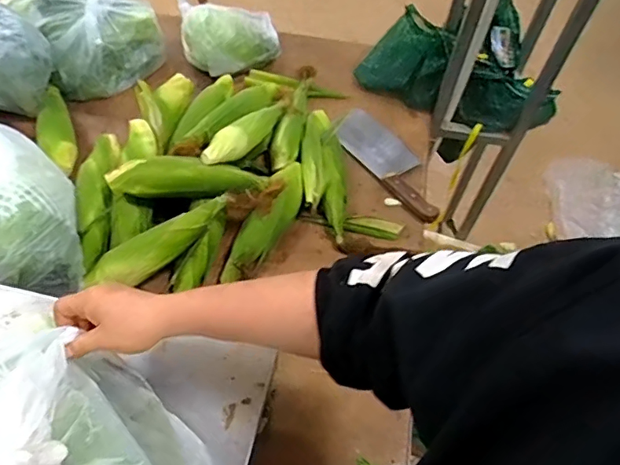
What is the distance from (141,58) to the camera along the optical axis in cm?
105.1

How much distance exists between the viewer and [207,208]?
806mm

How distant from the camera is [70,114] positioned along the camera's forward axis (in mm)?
997

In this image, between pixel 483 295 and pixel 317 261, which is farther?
pixel 317 261

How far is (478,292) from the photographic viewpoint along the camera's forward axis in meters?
0.334

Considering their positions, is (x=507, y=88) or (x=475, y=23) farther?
(x=507, y=88)

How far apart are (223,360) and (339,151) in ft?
1.493

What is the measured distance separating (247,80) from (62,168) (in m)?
0.393

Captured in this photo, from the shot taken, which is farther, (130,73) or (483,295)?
(130,73)

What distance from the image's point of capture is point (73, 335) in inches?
21.54

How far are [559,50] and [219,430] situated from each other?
87.9 centimetres

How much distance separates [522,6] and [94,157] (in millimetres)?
1583

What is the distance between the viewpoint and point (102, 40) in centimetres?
98.5

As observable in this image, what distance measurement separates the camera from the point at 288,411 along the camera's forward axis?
28.88 inches

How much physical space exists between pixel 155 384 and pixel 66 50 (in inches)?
27.17

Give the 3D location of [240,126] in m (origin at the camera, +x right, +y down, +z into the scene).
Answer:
(-0.117, -0.177, 0.876)

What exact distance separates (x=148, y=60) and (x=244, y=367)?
0.708 meters

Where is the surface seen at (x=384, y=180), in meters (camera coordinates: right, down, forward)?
(0.136, -0.095, 0.955)

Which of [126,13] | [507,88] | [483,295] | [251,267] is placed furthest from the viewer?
[507,88]

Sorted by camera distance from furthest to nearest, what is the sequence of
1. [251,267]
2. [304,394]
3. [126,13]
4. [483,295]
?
[126,13] → [251,267] → [304,394] → [483,295]

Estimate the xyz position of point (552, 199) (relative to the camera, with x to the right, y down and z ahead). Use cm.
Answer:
(85.5, -11.8, 185.9)

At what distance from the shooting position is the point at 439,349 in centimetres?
34.1

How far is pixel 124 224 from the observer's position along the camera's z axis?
848mm
